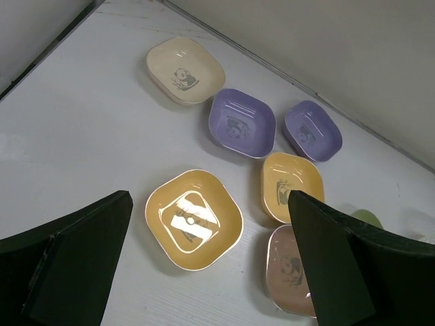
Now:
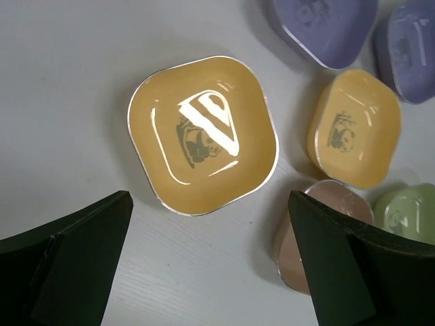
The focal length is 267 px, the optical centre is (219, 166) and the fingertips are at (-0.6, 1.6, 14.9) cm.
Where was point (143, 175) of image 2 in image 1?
[161, 255]
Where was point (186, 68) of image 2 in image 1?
[172, 182]
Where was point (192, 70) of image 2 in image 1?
[176, 182]
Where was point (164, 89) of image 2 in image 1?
[162, 197]
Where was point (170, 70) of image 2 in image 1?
[164, 186]
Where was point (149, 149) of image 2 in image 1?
[163, 236]
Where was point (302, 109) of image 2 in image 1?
[252, 185]
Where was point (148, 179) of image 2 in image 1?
[166, 253]
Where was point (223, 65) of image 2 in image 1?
[193, 174]
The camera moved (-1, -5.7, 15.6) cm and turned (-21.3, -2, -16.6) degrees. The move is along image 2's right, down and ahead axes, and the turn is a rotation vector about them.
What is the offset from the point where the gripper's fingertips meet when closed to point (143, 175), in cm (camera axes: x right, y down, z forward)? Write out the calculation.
Match in image 1: (161, 255)
Lens distortion: small
Without the rotation = (161, 255) rotated by (21.3, 2, 16.6) degrees = (165, 136)
Shift in y = 136 - 175 = -39 px
Pixels from centre = 136 - 166 = -30 px
Depth = (focal length * move down - pixels from centre * move ahead) / shift = (267 * (-5.7) - (-30) * 15.6) / (-39) = (-1521.9 - (-468)) / (-39) = -1053.9 / (-39) = 27.0 cm
Right of the camera = (x - centre x) * depth / focal length = (143 - 219) * 27.0 / 267 = -7.7 cm
Down from the camera = (y - centre y) * depth / focal length = (175 - 166) * 27.0 / 267 = 0.9 cm
From the fingertips = (right, down, depth) - fingertips = (-7.7, 0.9, 27.0) - (-0.6, 1.6, 14.9) = (-7.1, -0.7, 12.1) cm
Is that point where the fingertips would close? no
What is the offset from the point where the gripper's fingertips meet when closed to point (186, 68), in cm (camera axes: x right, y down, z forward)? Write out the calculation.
Match in image 1: (172, 182)
Lens distortion: small
Without the rotation = (172, 182) rotated by (21.3, 2, 16.6) degrees = (191, 68)
Shift in x = 191 - 186 = 5 px, too small to triangulate
Estimated depth ≈ 25.3 cm
Right of the camera = (x - centre x) * depth / focal length = (186 - 219) * 25.3 / 267 = -3.1 cm
Down from the camera = (y - centre y) * depth / focal length = (68 - 166) * 25.3 / 267 = -9.3 cm
From the fingertips = (right, down, depth) - fingertips = (-3.1, -9.3, 25.3) - (-0.6, 1.6, 14.9) = (-2.5, -10.9, 10.4) cm
Is that point where the fingertips would close? no
